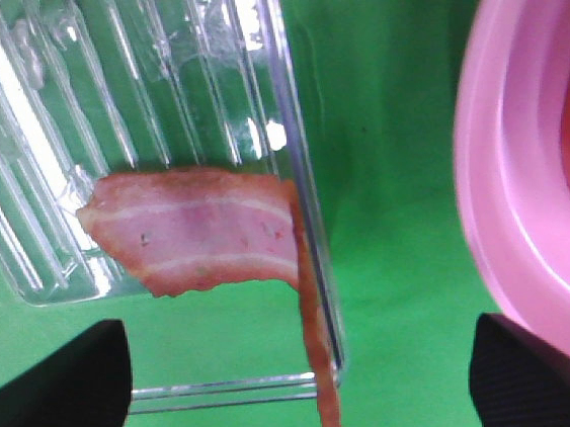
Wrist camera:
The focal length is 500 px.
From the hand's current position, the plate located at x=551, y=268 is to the right.
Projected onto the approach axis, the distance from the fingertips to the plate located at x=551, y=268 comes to 0.04 m.
